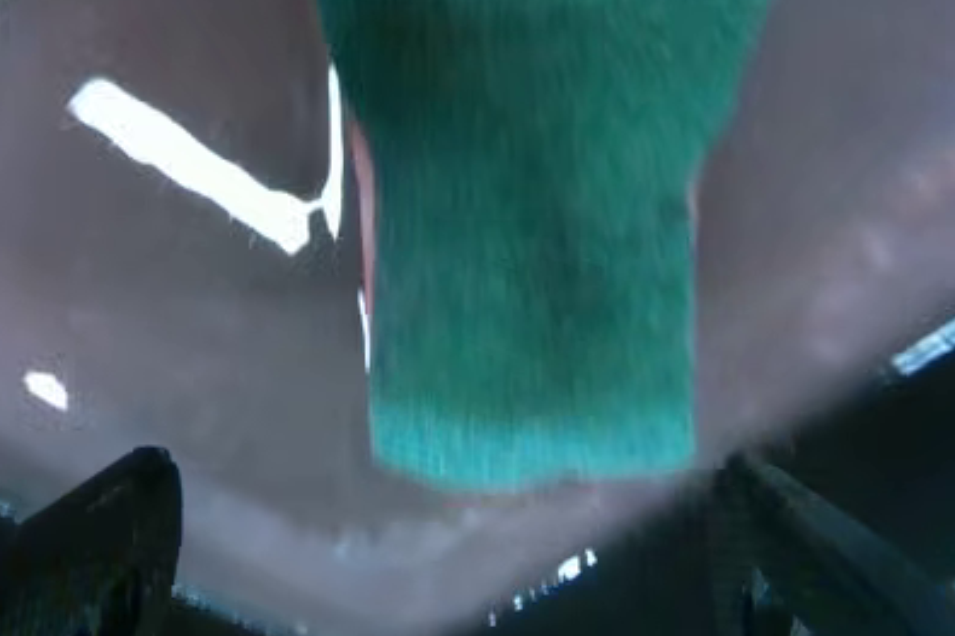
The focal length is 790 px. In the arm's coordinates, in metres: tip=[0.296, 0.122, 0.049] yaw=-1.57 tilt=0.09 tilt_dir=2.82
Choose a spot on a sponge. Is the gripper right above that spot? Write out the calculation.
Sponge: pixel (542, 187)
Spot straight below the gripper: (444, 333)
Gap right in the image ~ 0.013 m
Gap up in the image ~ 0.025 m
Image right, in the arm's axes = (cos(yaw), sin(yaw)) = (cos(-1.57), sin(-1.57)) = (0.001, -1.000)
Image up, in the arm's axes = (-sin(yaw), cos(yaw)) = (1.000, 0.001)
Move = gap right * image right + gap up * image up = 0.013 * (0.001, -1.000) + 0.025 * (1.000, 0.001) = (0.025, -0.013) m
Goal = tip + move = (0.296, 0.122) + (0.025, -0.013) = (0.321, 0.109) m
Length of the move = sqrt(0.025**2 + (-0.013)**2) = 0.028 m
Lined up (within 0.02 m)? 0.028 >= 0.02, so no
